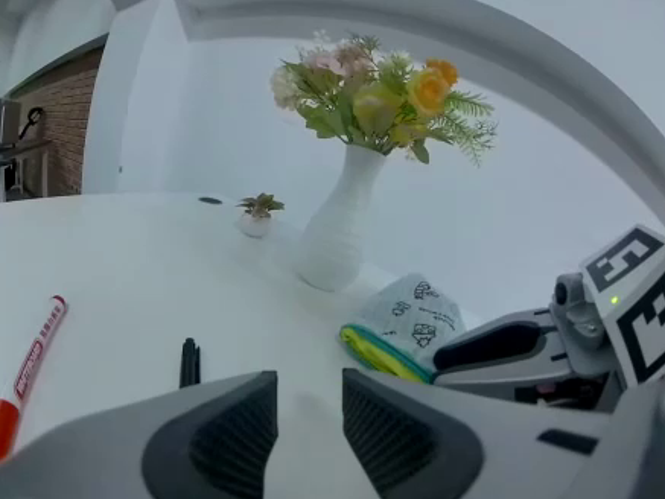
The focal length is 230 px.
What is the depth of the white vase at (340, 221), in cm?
30.8
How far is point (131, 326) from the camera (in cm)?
16.5
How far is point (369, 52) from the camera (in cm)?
23.1
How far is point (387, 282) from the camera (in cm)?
44.1
